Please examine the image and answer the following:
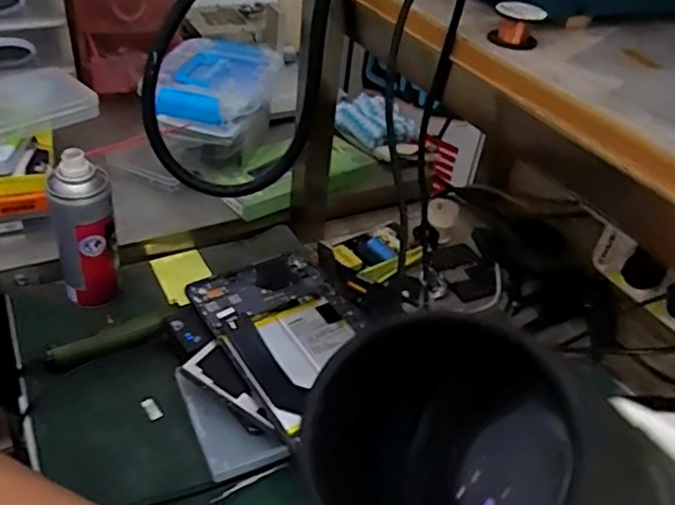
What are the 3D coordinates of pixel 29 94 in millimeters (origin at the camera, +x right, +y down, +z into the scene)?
(-351, -179, 668)

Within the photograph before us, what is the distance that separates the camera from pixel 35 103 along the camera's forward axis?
67.8 cm

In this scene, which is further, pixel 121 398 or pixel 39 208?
pixel 39 208

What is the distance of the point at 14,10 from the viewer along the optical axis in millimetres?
685

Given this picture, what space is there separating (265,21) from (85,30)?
0.280m

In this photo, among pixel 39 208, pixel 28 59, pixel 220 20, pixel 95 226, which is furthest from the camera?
pixel 220 20

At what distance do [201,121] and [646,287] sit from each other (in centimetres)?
47.5

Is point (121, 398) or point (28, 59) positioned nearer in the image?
point (121, 398)

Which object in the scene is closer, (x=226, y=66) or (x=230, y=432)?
(x=230, y=432)

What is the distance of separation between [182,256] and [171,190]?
3.36 inches

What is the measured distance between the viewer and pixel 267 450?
454mm

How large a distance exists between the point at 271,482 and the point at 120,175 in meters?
0.399

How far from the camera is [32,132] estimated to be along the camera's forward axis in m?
0.590

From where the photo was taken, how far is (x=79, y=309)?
590mm

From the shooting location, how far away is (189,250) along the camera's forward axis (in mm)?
643

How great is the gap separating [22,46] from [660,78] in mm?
691

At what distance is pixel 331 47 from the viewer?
1.694ft

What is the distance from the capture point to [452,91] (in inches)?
16.12

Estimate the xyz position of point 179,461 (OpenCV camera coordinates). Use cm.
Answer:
(-12.1, 15.8, 45.3)

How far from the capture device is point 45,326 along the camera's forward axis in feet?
1.895

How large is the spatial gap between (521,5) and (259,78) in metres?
0.389

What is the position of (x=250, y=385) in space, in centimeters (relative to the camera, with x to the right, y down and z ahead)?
(-7.0, 10.6, 47.7)

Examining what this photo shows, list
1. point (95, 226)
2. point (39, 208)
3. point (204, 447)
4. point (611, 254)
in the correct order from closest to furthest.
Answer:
point (204, 447), point (95, 226), point (39, 208), point (611, 254)
